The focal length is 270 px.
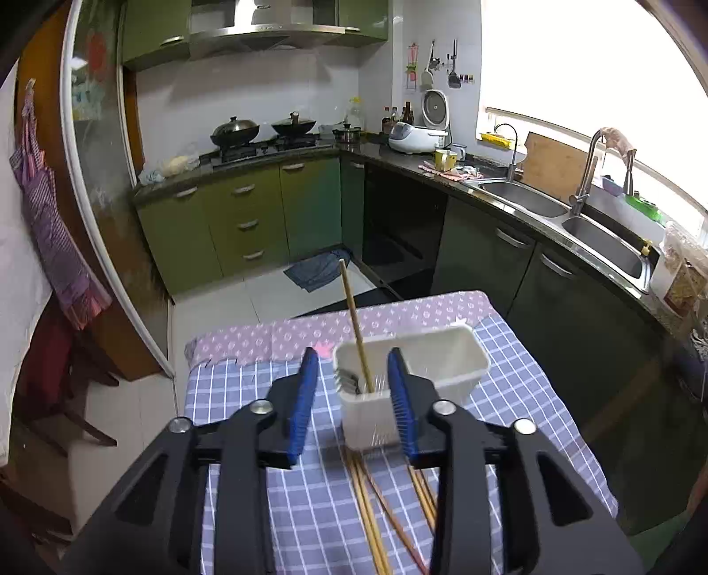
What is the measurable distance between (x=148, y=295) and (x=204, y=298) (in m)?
0.481

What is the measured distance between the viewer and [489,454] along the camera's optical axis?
0.208ft

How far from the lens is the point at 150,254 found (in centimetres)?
133.8

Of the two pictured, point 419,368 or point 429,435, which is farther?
point 419,368

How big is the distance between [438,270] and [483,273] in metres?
0.264

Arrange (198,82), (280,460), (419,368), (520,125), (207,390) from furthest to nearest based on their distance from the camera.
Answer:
1. (198,82)
2. (520,125)
3. (207,390)
4. (419,368)
5. (280,460)

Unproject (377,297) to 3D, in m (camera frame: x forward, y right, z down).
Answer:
(1.653, 0.157, 0.050)

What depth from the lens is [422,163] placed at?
3.890 feet

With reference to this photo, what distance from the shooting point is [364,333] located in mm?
470

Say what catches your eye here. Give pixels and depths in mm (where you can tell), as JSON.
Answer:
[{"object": "white utensil holder", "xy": [443, 358], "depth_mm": 277}, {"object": "table", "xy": [248, 398]}]

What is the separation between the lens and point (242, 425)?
7.1 centimetres

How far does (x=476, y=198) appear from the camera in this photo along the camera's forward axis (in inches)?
32.75

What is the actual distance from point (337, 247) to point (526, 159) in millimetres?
1417

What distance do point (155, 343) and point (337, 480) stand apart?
3.904 ft

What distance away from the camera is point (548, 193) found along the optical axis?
954mm

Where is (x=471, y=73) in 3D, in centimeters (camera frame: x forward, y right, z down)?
(106.0, 67.8, -122.4)

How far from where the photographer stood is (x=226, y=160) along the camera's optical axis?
4.530ft

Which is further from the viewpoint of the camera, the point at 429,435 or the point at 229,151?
the point at 229,151
